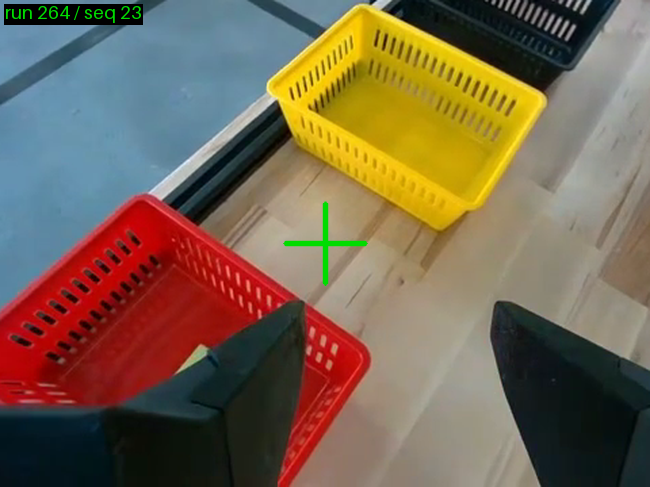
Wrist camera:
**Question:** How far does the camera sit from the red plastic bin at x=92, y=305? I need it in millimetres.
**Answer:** 251 mm

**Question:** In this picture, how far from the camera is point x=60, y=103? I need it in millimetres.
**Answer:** 1379 mm

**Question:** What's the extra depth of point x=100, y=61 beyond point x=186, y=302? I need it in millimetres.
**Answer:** 1190 mm

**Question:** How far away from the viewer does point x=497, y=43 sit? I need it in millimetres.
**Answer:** 318 mm

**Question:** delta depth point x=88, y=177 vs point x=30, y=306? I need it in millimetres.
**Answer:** 1035 mm

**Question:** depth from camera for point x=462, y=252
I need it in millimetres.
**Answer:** 291 mm

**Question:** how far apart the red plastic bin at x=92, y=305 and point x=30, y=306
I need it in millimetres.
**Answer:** 33 mm

